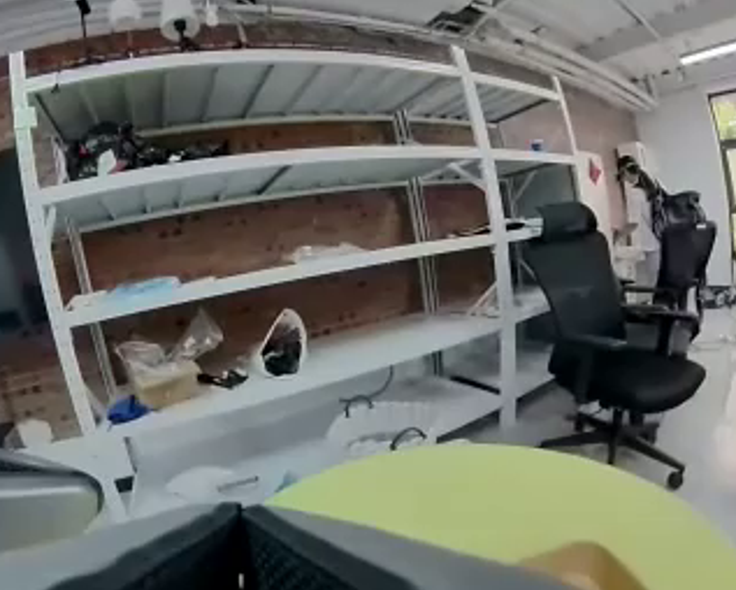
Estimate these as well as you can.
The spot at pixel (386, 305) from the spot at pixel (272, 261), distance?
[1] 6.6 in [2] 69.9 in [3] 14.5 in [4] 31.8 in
[4] 31.8 in
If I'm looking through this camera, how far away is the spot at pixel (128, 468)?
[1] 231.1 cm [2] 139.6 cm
[2] 139.6 cm
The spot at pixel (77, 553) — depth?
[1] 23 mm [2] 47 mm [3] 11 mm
[2] 47 mm
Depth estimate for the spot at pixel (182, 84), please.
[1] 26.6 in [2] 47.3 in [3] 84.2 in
[2] 47.3 in
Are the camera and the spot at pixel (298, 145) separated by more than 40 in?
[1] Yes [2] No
[1] Yes
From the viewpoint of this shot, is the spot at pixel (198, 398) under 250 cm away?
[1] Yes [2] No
[1] Yes
